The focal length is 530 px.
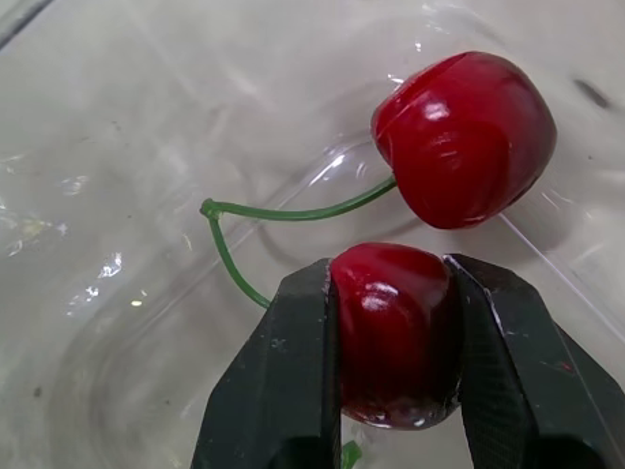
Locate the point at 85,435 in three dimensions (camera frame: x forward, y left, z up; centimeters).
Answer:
(13.7, 5.6, -5.0)

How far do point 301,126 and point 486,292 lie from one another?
7.1cm

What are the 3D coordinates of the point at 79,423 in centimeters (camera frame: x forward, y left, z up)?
(13.7, 5.8, -4.7)

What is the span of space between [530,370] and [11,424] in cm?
13.1

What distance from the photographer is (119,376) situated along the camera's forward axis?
137 mm

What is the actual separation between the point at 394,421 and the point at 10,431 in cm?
10.5

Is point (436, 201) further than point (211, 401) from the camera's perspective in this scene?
Yes

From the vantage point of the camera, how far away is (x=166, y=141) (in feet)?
0.455

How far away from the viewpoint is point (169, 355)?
0.136m

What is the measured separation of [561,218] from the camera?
116 millimetres

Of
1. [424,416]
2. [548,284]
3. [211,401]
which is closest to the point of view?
[211,401]

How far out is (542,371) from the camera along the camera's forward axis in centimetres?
6.3

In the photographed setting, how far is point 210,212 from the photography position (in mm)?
135

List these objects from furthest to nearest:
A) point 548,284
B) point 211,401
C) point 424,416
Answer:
point 548,284, point 424,416, point 211,401

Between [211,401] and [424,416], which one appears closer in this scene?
[211,401]

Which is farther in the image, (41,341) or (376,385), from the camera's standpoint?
(41,341)

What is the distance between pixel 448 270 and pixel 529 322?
0.86 inches

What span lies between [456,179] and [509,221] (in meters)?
0.031

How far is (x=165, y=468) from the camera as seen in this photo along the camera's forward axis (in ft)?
0.432

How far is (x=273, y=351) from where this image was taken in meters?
0.071

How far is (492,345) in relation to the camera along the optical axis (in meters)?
0.071

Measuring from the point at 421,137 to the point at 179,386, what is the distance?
85 mm

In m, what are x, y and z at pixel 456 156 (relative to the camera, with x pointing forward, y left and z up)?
(0.092, -0.025, 0.014)
